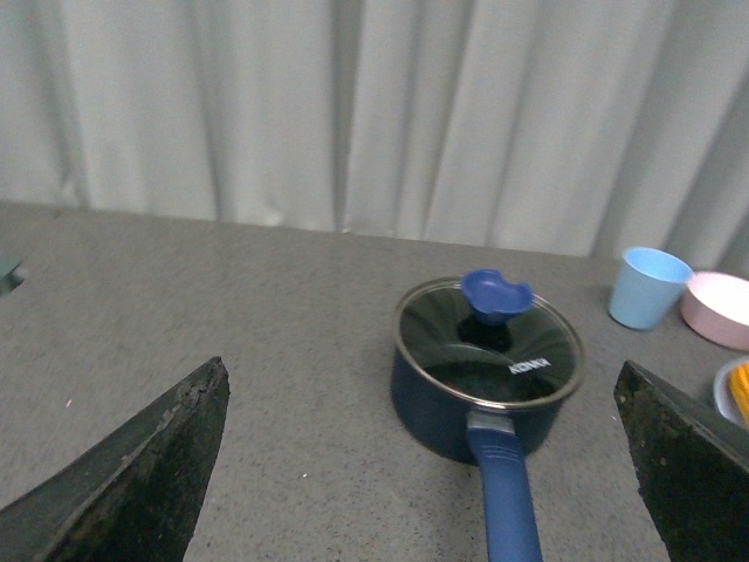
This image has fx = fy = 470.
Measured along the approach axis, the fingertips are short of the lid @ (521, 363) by 9.3 in.
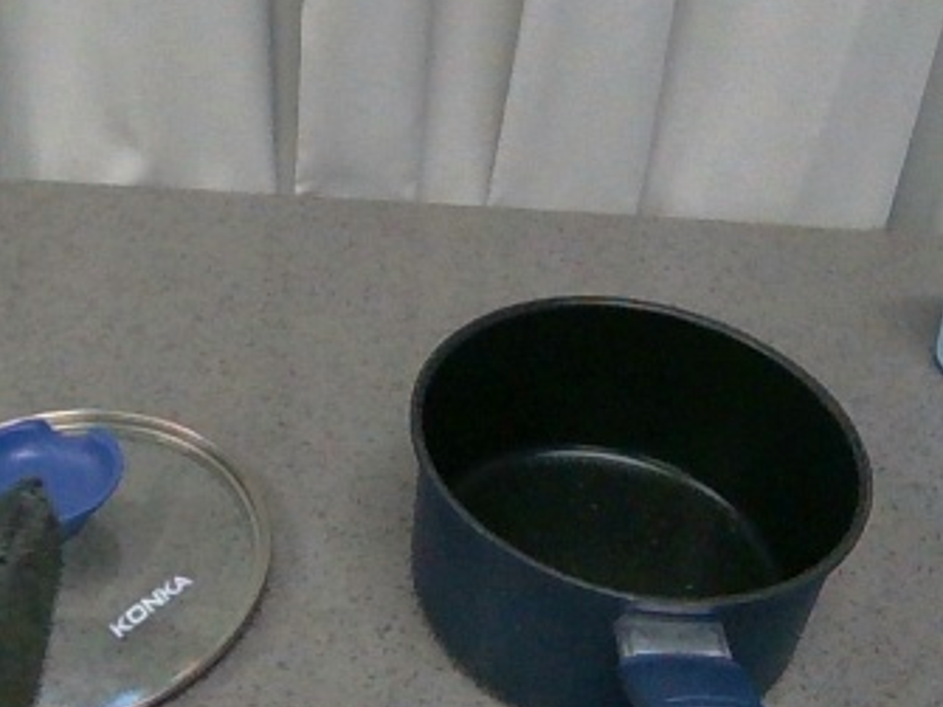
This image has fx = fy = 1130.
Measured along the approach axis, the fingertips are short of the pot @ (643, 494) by 12.6 in.
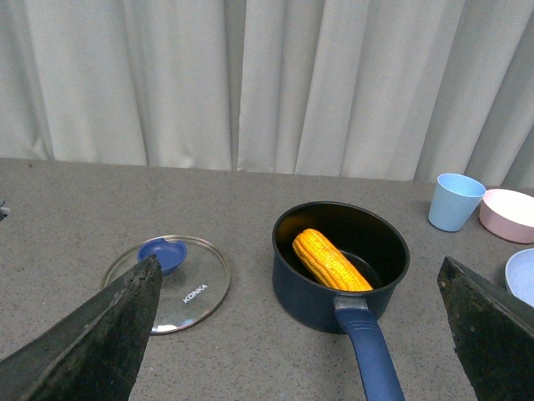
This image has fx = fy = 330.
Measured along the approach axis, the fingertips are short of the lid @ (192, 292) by 9.6 in.
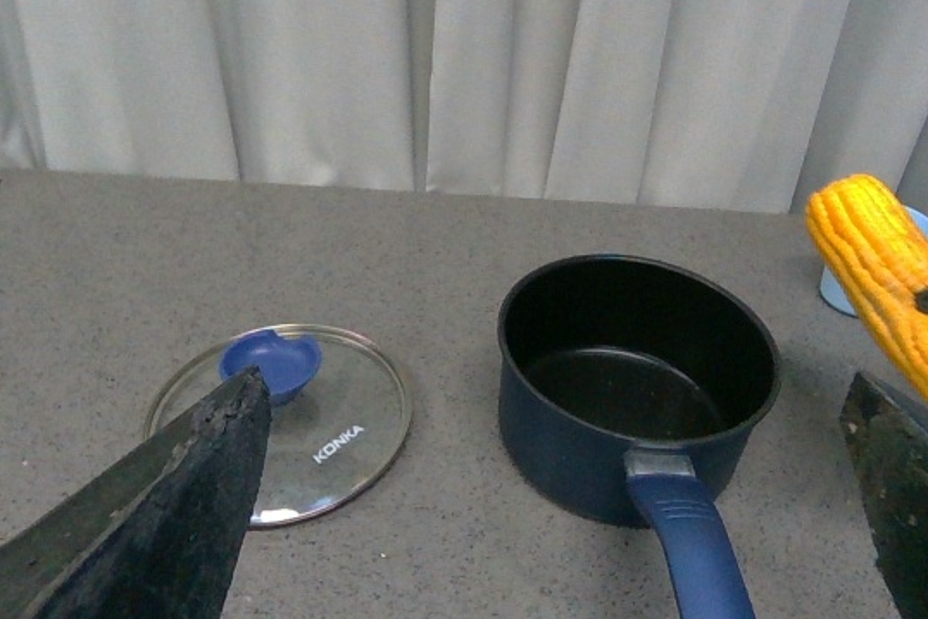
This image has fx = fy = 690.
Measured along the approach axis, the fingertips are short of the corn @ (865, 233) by 8.7 in.
